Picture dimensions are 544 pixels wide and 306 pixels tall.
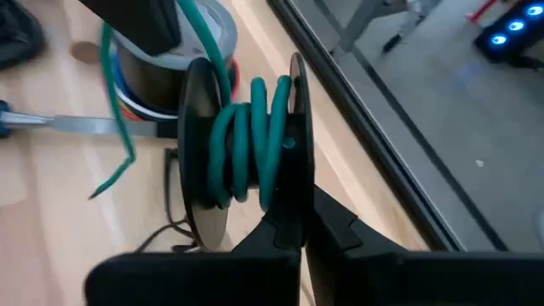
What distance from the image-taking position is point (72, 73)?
0.270 metres

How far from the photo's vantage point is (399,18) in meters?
2.017

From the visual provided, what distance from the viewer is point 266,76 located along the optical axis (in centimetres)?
33.7

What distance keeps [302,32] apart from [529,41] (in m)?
2.500

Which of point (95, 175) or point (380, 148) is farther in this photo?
point (380, 148)

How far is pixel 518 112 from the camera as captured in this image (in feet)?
6.215

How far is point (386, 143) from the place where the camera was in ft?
1.032

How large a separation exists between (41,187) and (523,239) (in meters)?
1.917

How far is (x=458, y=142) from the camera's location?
1.585m

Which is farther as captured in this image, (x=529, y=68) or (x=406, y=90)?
(x=529, y=68)

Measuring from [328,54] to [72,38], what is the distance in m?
0.282

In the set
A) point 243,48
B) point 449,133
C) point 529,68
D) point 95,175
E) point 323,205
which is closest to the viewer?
point 323,205

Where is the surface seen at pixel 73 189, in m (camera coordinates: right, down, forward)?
(-0.163, 0.030, 0.224)

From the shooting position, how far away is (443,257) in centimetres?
3.4

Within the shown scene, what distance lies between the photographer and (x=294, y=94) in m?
0.104

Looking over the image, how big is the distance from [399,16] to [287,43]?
208.1 centimetres

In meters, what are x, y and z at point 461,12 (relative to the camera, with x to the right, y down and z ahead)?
(1.617, -1.199, 2.325)
